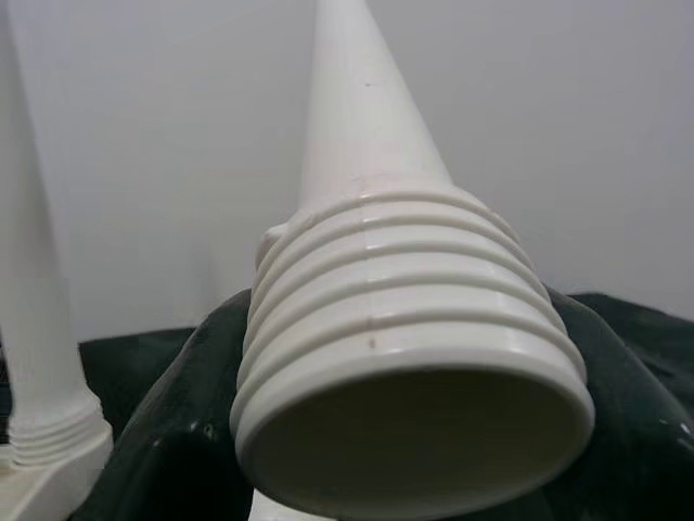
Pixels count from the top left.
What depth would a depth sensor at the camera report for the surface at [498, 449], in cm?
Roughly 6 centimeters.
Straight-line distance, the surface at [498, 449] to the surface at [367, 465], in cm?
Roughly 2 centimeters.
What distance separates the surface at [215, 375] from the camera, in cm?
Roughly 6 centimeters.
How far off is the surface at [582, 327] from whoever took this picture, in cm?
Roughly 7 centimeters.
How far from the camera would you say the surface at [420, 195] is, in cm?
Roughly 6 centimeters.
